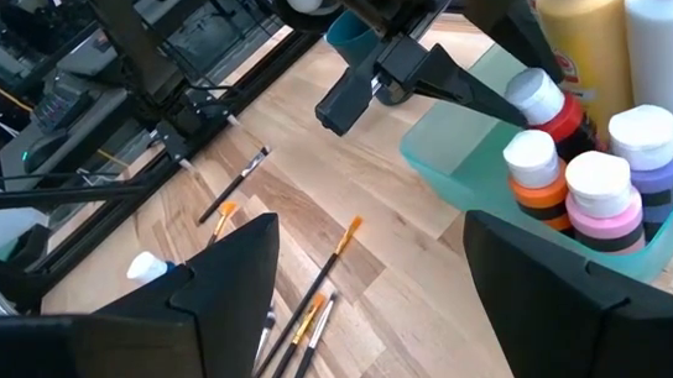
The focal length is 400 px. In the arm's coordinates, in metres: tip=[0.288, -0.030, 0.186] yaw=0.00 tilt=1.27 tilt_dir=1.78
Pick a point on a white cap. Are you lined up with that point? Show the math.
White cap: pixel (642, 127)
Going straight down, the gripper lands: below the image
Offset right in the image ≈ 0.096 m
Offset up in the image ≈ 0.085 m
Image right, in the arm's axes = (cos(yaw), sin(yaw)) = (cos(0.00), sin(0.00)) = (1.000, 0.000)
Image up, in the arm's axes = (-sin(yaw), cos(yaw)) = (0.000, 1.000)
Move = offset right × image right + offset up × image up = 0.096 × (1.000, 0.000) + 0.085 × (0.000, 1.000) = (0.096, 0.085) m
Goal = tip + move = (0.288, -0.030) + (0.096, 0.085) = (0.384, 0.055) m
Distance to move = √(0.096² + 0.085²) = 0.128 m
Lined up (within 0.02 m)? 0.128 ≥ 0.02, so no
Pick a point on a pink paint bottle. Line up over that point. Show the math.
Pink paint bottle: pixel (603, 199)
Going straight down, the gripper lands: below the image
Offset right in the image ≈ 0.065 m
Offset up in the image ≈ 0.056 m
Image right, in the arm's axes = (cos(yaw), sin(yaw)) = (cos(0.00), sin(0.00)) = (1.000, 0.000)
Image up, in the arm's axes = (-sin(yaw), cos(yaw)) = (0.000, 1.000)
Move = offset right × image right + offset up × image up = 0.065 × (1.000, 0.000) + 0.056 × (0.000, 1.000) = (0.065, 0.056) m
Goal = tip + move = (0.288, -0.030) + (0.065, 0.056) = (0.353, 0.026) m
Distance to move = √(0.065² + 0.056²) = 0.086 m
Lined up before the move (within 0.02 m)? 0.086 ≥ 0.02, so no
